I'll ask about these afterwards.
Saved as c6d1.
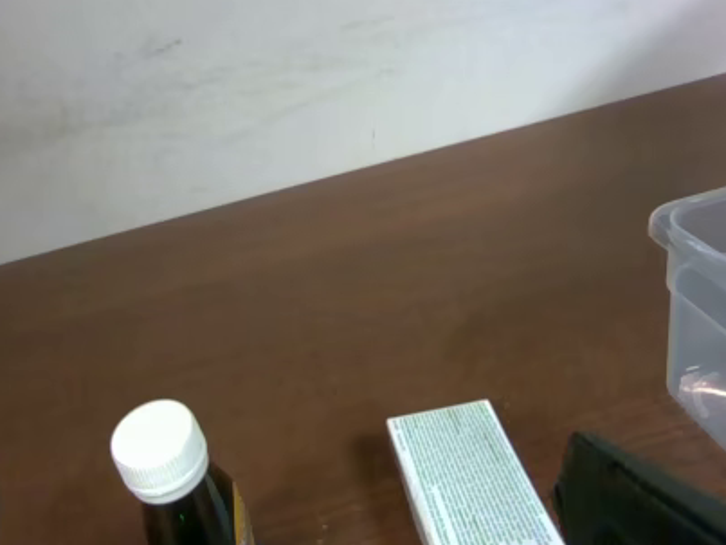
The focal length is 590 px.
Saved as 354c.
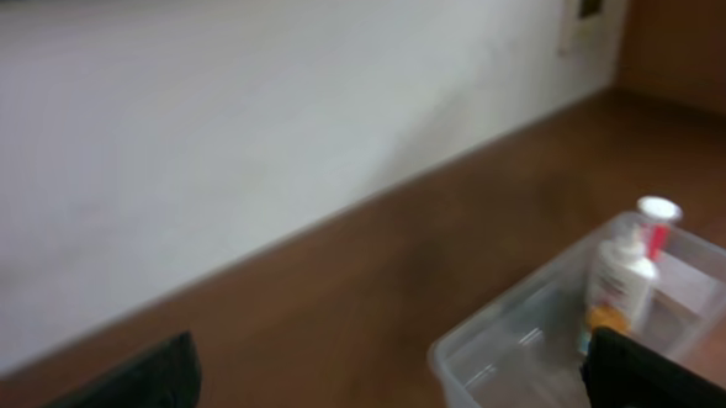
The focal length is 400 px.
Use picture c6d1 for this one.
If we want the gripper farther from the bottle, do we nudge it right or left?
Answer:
Right.
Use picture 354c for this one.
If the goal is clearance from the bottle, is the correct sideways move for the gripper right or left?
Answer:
Left.
